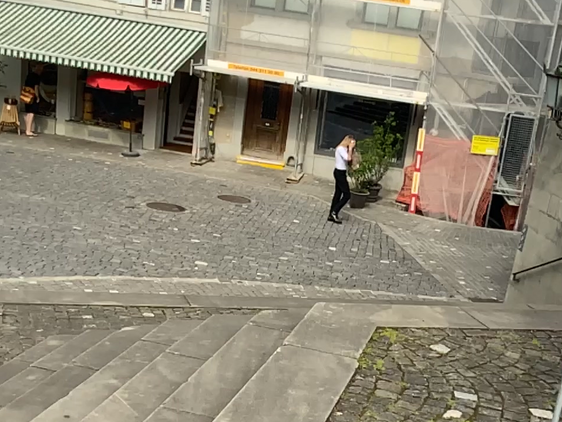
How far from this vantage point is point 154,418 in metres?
3.69

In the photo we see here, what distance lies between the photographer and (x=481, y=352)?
4.38 meters

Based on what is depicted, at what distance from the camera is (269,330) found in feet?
15.5

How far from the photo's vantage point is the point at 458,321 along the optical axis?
485 cm

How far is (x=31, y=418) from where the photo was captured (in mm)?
4329
